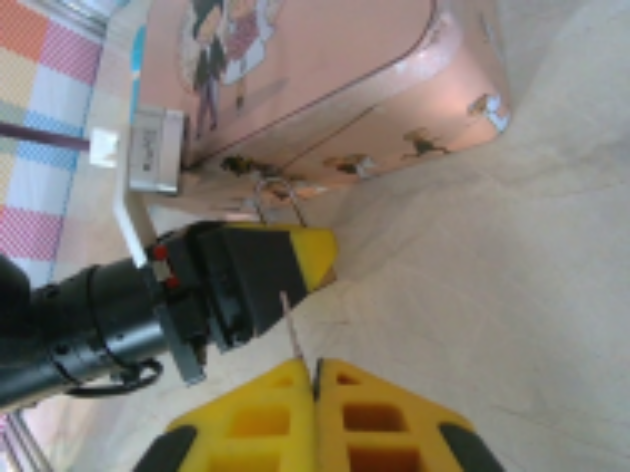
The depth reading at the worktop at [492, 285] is 0.184 m.
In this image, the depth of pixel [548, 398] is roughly 0.161 m.
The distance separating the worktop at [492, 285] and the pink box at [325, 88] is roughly 0.119 m.
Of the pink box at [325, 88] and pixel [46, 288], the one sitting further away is pixel [46, 288].
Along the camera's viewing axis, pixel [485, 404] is 0.177 m out.
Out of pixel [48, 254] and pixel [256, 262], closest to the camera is pixel [256, 262].
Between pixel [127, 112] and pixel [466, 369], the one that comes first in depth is pixel [466, 369].
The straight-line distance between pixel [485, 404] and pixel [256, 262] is 0.127 m.
